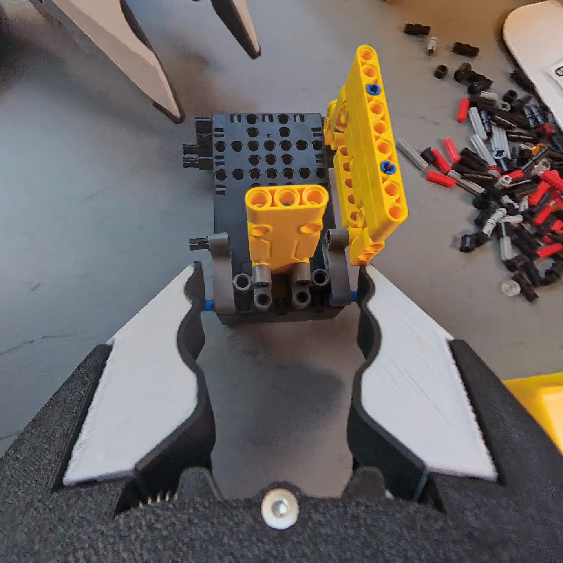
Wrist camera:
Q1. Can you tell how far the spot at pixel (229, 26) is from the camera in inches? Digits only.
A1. 7.1

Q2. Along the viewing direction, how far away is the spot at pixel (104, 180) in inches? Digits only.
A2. 7.2

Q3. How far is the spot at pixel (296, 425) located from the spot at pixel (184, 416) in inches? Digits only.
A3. 3.7

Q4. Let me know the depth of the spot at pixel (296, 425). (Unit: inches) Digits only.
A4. 5.9

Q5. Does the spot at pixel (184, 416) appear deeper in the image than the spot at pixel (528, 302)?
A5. no

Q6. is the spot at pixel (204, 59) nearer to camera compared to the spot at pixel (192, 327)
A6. no

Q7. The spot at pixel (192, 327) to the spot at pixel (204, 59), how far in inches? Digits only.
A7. 7.5

